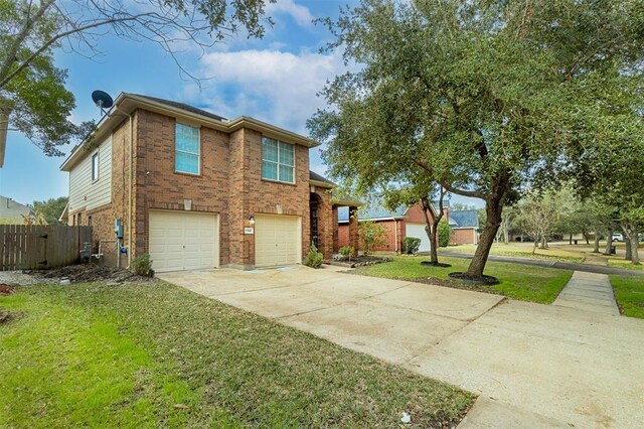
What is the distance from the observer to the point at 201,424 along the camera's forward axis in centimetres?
237

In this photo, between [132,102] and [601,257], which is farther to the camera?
[601,257]

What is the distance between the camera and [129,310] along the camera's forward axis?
18.1 ft

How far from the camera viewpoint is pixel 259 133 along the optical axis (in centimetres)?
1230

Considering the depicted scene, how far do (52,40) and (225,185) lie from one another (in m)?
7.93

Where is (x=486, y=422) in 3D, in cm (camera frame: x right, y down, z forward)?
(137, 173, 253)

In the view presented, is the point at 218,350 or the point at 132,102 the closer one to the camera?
the point at 218,350

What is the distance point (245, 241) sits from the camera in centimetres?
1165

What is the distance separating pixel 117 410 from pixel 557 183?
11.0 metres

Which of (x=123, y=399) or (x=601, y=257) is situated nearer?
(x=123, y=399)

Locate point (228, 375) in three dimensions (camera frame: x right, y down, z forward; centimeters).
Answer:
(-96, 165, 313)

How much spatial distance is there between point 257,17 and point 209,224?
344 inches

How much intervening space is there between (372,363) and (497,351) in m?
1.79

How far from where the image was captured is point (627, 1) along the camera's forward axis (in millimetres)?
5973

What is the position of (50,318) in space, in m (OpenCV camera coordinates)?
(-4.41, 1.69, 4.95)

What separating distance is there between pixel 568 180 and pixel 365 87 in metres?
6.30

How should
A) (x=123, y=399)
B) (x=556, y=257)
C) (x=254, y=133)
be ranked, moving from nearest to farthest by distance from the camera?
(x=123, y=399)
(x=254, y=133)
(x=556, y=257)

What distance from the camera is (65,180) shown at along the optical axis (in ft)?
64.9

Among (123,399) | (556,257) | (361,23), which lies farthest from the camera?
(556,257)

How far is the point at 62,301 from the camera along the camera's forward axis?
6.17 m

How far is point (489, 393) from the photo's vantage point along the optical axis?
2.99 meters

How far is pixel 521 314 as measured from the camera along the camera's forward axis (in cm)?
596

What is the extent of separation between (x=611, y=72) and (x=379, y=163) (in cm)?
549
